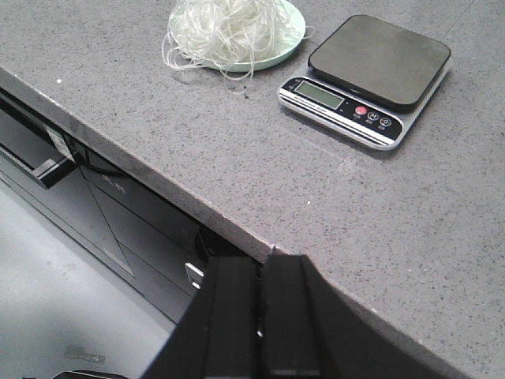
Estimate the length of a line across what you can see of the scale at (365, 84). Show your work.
Actual size ≈ 14.1 cm
Opposite edges: (315, 50), (424, 105)
Size in pixels = √((424 - 315)² + (105 - 50)²) = 122 px
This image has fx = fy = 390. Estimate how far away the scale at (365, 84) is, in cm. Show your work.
Distance from the camera = focal length × actual size / size in pixels = 390 × 14.1 / 122 = 45.1 cm
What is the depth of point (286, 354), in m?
0.075
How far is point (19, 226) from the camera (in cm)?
134.4
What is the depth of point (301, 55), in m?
0.525
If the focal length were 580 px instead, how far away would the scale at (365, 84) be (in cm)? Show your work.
Distance from the camera = focal length × actual size / size in pixels = 580 × 14.1 / 122 = 67.0 cm
